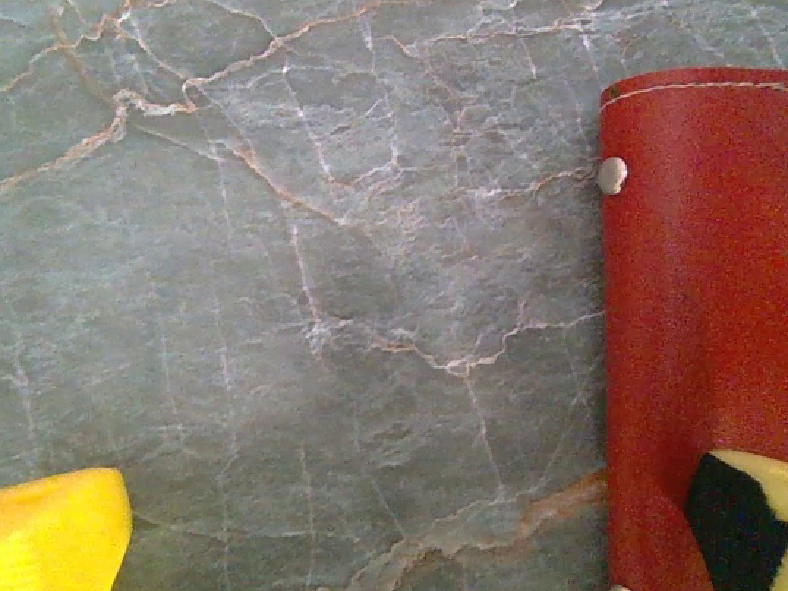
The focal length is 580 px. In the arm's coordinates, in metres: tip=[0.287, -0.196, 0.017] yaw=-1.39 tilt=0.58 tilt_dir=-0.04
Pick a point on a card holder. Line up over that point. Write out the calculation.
Card holder: at (746, 297)
Going straight down, the gripper lands at: (403, 471)
Offset right in the image ~ 0.055 m
Offset up in the image ~ 0.029 m
Image right, in the arm's axes = (cos(yaw), sin(yaw)) = (cos(-1.39), sin(-1.39)) = (0.180, -0.984)
Image up, in the arm's axes = (-sin(yaw), cos(yaw)) = (0.984, 0.180)
Move = offset right * image right + offset up * image up = 0.055 * (0.180, -0.984) + 0.029 * (0.984, 0.180) = (0.038, -0.049) m
Goal = tip + move = (0.287, -0.196) + (0.038, -0.049) = (0.325, -0.245) m
Distance to move = sqrt(0.038**2 + (-0.049)**2) = 0.062 m
Already lined up (within 0.02 m)? 0.062 >= 0.02, so no
